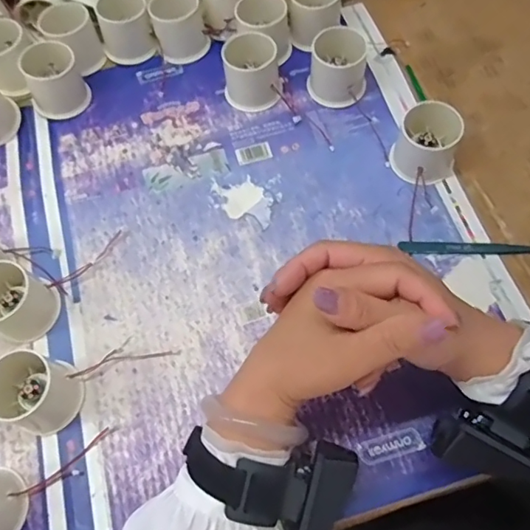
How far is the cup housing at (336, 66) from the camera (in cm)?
48.9
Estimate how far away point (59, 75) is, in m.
0.480
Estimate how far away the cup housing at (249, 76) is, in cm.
49.0
